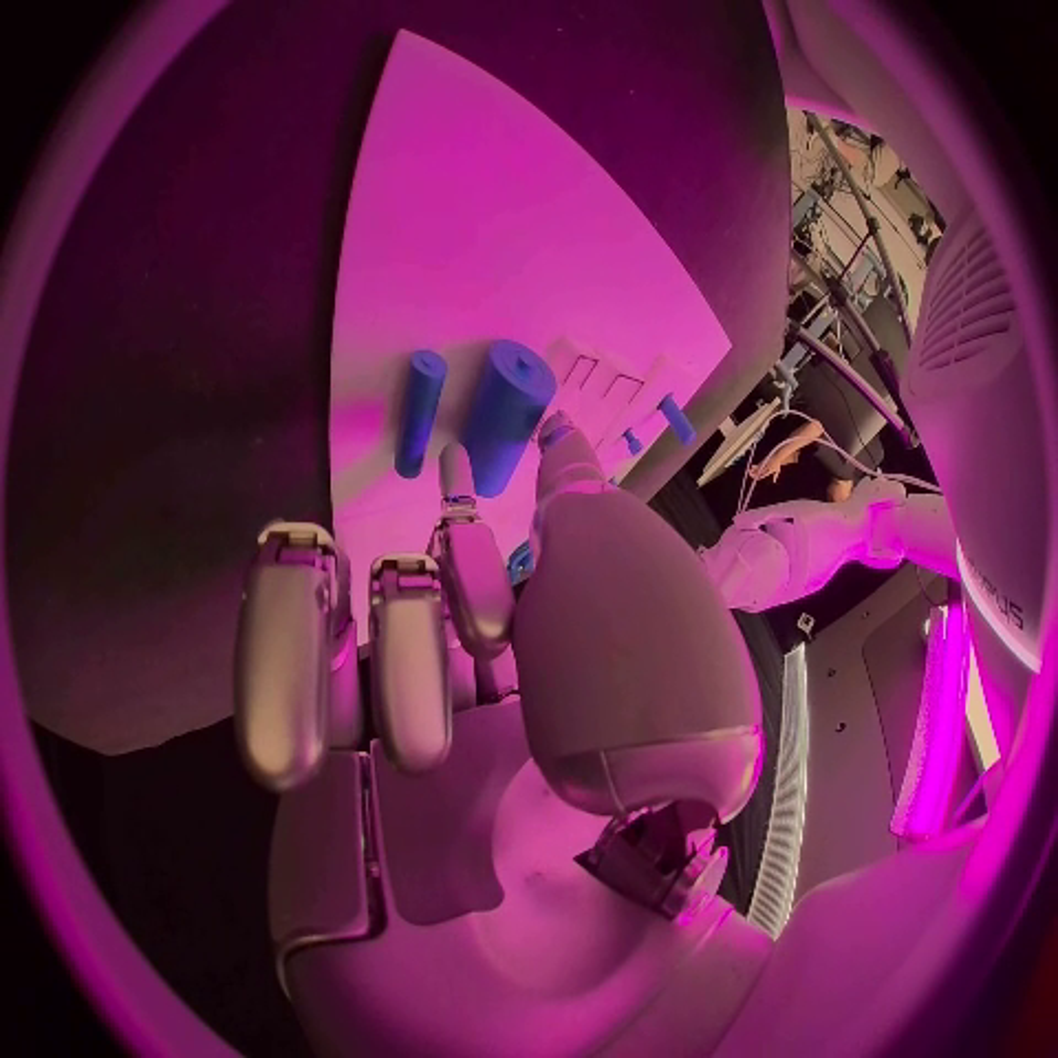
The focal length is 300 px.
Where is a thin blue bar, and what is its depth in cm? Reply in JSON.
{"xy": [422, 411], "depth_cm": 11.0}
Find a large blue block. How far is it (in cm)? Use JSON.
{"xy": [510, 397], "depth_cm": 11.7}
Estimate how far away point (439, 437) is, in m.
0.151
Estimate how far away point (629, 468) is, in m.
0.400
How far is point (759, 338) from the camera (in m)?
0.324
